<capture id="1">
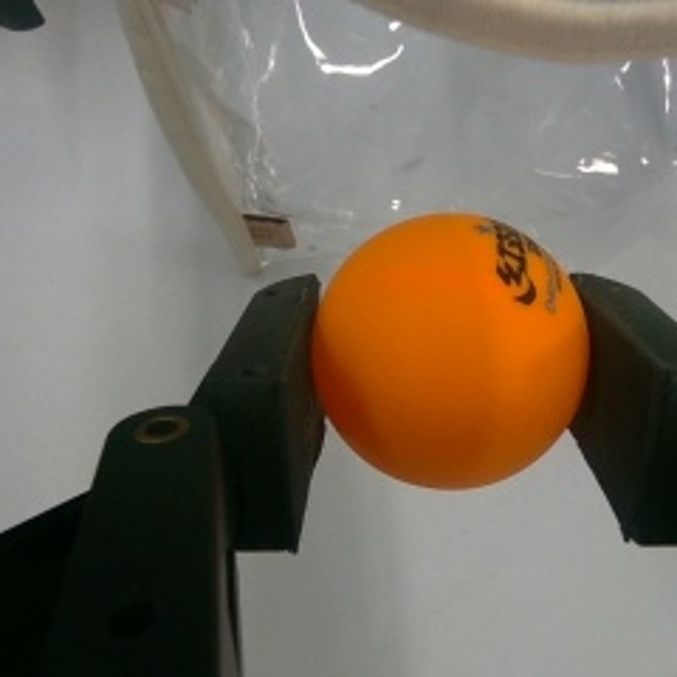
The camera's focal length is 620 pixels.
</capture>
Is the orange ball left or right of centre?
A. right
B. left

A

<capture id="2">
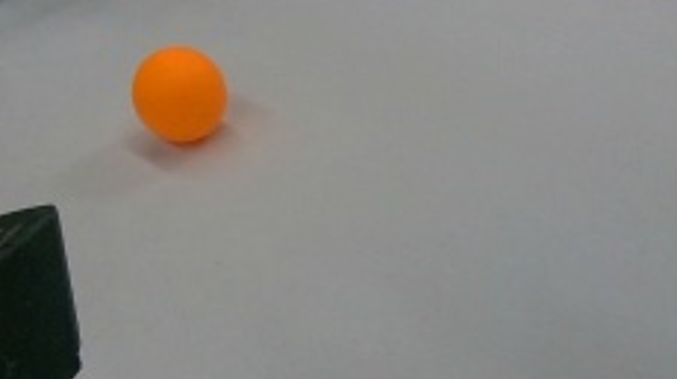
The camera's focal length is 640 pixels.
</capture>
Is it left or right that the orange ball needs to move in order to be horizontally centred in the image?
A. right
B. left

A

